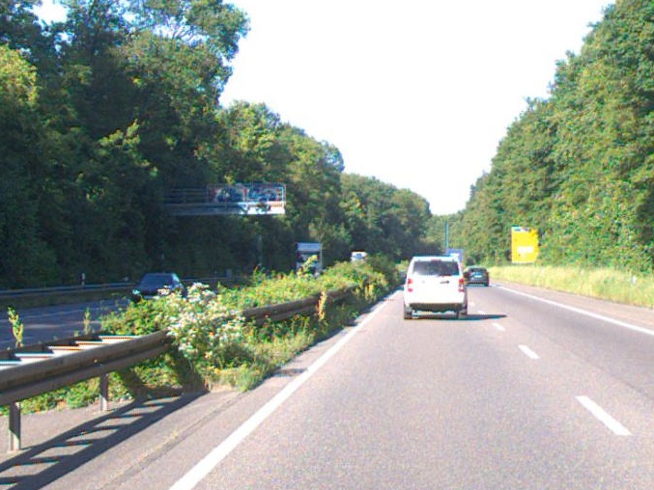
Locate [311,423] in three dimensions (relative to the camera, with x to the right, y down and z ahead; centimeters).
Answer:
(-14, 164, 1502)

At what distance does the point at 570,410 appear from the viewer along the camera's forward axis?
53.9 feet

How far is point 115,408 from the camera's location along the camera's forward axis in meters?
18.8

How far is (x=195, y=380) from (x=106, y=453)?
7045 mm

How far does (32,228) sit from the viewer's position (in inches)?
2911

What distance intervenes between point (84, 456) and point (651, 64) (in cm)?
5523

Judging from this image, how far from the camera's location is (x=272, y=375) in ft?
70.8

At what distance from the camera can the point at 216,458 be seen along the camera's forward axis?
12.3 meters

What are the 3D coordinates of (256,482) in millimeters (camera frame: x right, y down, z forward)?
(-481, 1577, 10879)

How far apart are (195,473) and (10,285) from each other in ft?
195

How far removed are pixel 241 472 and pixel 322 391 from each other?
724 centimetres

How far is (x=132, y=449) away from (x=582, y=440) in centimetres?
389

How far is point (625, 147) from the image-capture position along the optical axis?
71.3 m

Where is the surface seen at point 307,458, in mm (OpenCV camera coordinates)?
(-144, 1591, 12186)

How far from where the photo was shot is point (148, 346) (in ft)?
63.8

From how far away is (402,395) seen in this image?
18270mm

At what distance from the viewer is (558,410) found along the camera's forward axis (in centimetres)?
1653
